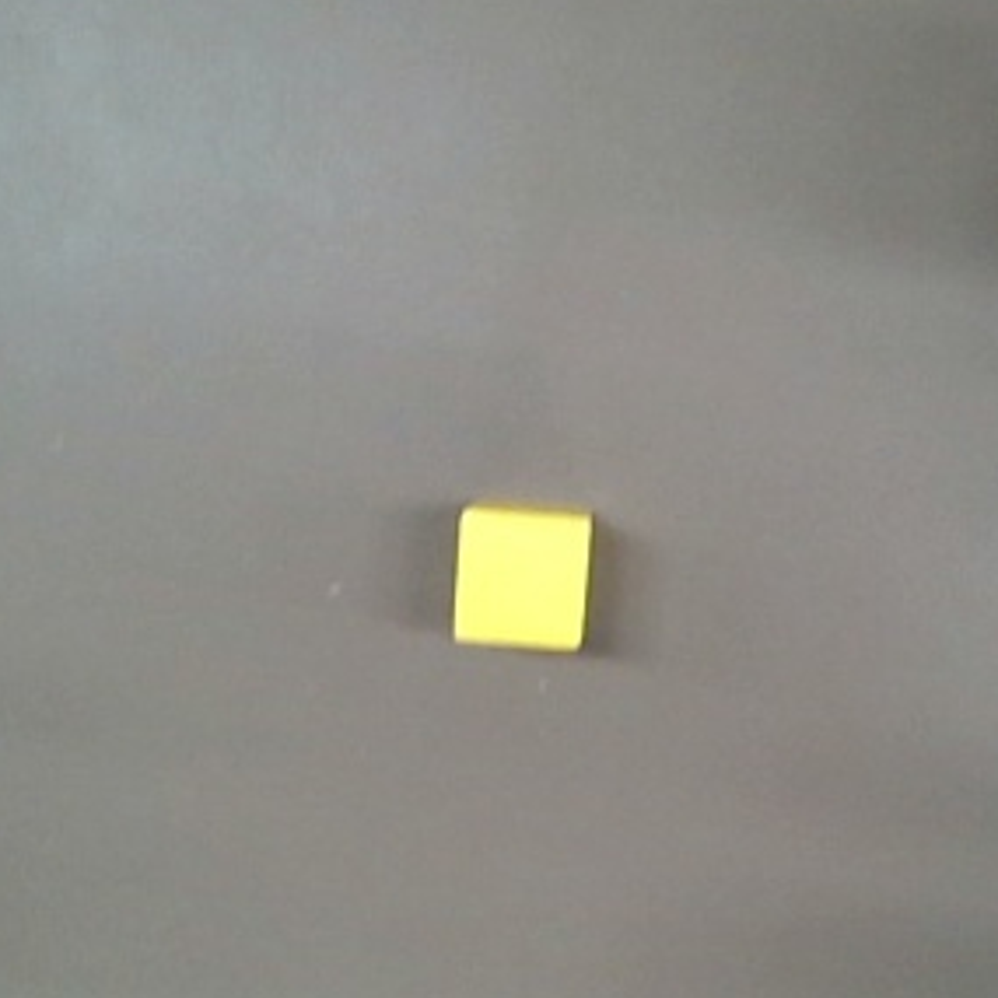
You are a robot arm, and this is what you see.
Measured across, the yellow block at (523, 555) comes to 50mm.
